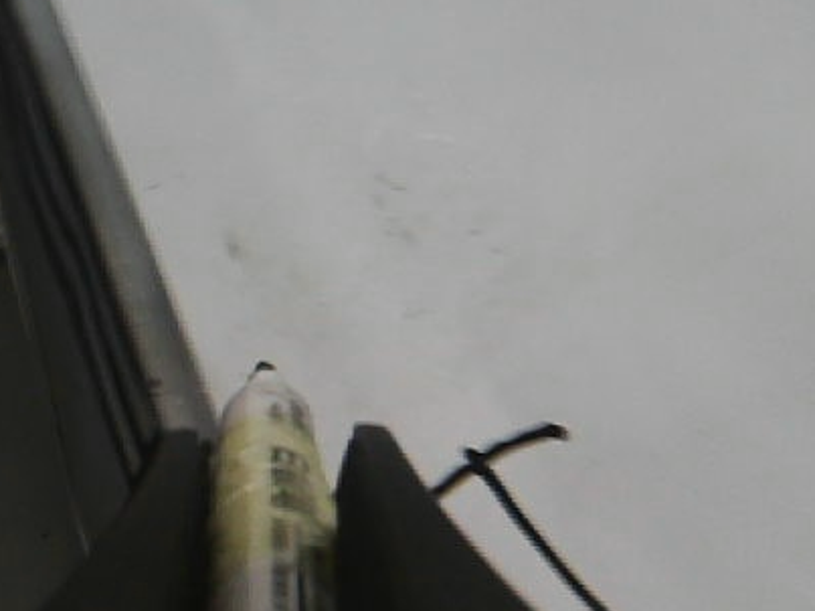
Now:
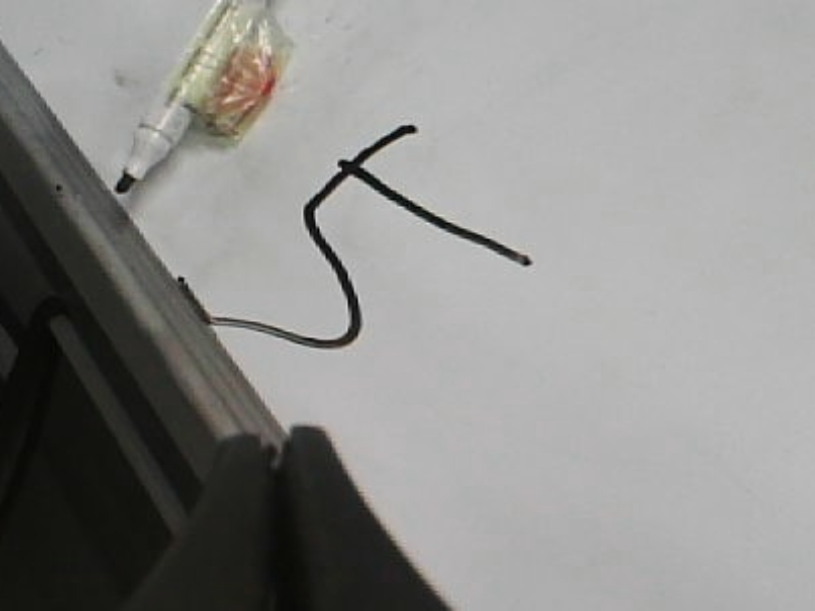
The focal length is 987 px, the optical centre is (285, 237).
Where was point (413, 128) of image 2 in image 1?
[561, 432]
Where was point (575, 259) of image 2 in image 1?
out of view
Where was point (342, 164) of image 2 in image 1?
[470, 455]
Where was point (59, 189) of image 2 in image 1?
[158, 384]
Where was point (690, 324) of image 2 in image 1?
out of view
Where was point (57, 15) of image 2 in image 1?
[179, 138]
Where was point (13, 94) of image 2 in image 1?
[121, 241]
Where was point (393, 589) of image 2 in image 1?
on the gripper
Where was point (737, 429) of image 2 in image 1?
out of view
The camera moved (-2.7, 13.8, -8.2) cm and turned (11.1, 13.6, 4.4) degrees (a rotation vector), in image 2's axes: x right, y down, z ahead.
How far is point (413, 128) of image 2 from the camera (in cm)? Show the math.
Match in image 1: (561, 432)
Lens distortion: small
Without the rotation = (561, 432) rotated by (-11.1, -13.6, -4.4) degrees = (350, 616)
Parallax in y = 616 - 128 = 488 px
Pixels from centre = 616 - 237 = 379 px
Depth = (focal length * move down - pixels from centre * move ahead) / parallax = (987 * 13.8 - 379 * (-8.2)) / 488 = (13620.6 - (-3107.8)) / 488 = 16728.4 / 488 = 34.3 cm
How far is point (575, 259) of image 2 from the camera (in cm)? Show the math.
Match in image 1: out of view, so can't triangulate
Estimated depth: about 30.1 cm
